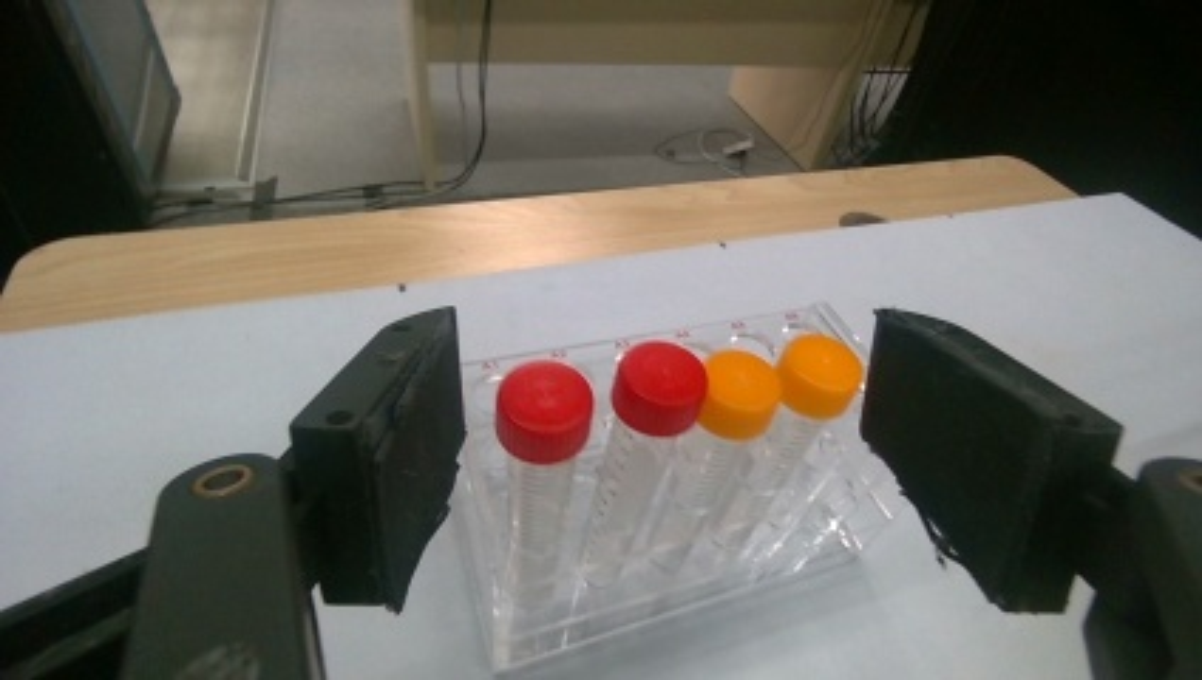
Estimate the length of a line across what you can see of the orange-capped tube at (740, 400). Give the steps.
Physical size ≈ 2.1 cm
Edges: (736, 440), (745, 353)
Apparent size = sqrt((745 - 736)^2 + (440 - 353)^2) = 87 px
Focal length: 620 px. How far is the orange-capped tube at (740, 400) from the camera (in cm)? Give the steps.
Depth = focal length * physical size / apparent size = 620 * 2.1 / 87 = 15.0 cm
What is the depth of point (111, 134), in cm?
112.5
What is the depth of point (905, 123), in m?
1.382
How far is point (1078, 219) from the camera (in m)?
0.484
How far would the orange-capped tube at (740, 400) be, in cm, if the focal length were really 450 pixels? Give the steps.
Depth = focal length * physical size / apparent size = 450 * 2.1 / 87 = 10.9 cm
